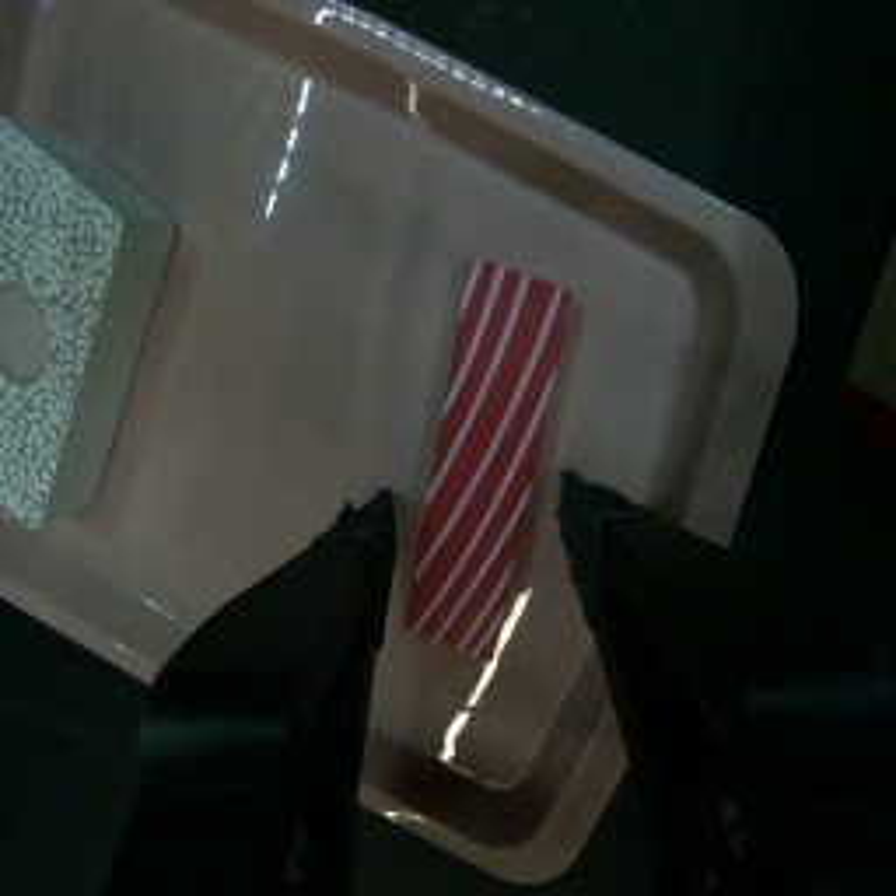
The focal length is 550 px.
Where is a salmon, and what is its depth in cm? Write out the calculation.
Location: (495, 453)
Endpoints: (438, 450), (534, 470)
Size in the image = √((534 - 438)² + (470 - 450)²) = 98 px
True size ≈ 2.6 cm
Depth = focal length · true size / size in the image = 550 · 2.6 / 98 = 14.6 cm
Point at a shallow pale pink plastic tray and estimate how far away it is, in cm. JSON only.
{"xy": [698, 320], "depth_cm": 14.2}
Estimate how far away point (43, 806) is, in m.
0.219
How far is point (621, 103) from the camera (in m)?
0.143
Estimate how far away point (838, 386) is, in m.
0.142
